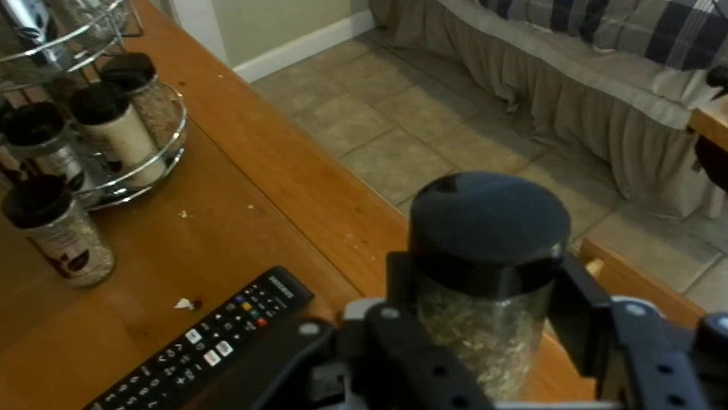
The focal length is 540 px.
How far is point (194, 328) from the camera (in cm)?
37.9
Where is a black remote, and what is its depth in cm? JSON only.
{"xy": [179, 370], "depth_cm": 35.7}
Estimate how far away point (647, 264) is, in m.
1.510
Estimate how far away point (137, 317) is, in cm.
41.7
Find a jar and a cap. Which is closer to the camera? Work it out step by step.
Jar: at (42, 210), depth ≈ 37.8 cm
Cap: at (490, 221), depth ≈ 14.3 cm
Depths: 14.3 < 37.8
Answer: cap
